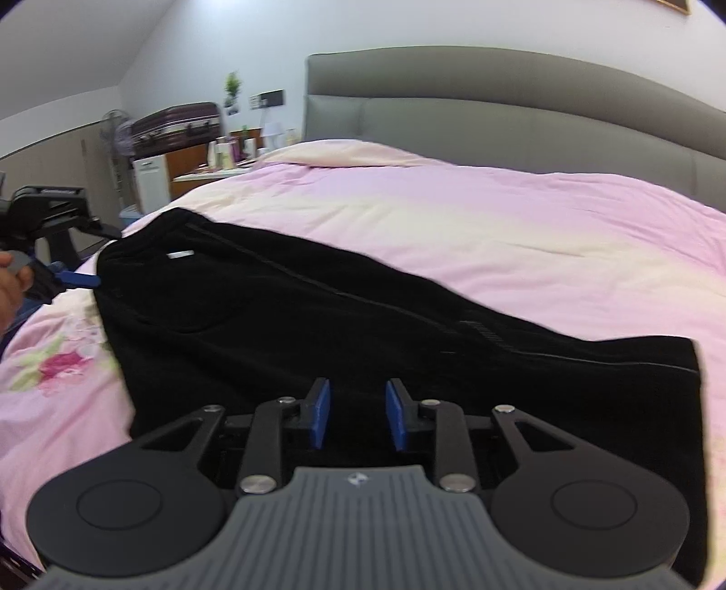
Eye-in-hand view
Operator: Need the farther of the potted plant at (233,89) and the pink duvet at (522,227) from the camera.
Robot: I'd go with the potted plant.
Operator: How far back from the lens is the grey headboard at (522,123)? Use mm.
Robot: Estimated at 931 mm.
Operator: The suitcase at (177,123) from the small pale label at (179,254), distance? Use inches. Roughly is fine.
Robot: My estimate is 69 in.
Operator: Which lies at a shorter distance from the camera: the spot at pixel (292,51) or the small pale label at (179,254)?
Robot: The small pale label at (179,254) is closer to the camera.
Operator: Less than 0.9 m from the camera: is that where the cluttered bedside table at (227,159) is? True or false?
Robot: false
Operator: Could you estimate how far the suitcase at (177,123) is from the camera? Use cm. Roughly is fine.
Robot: The camera is 161 cm from the suitcase at (177,123).
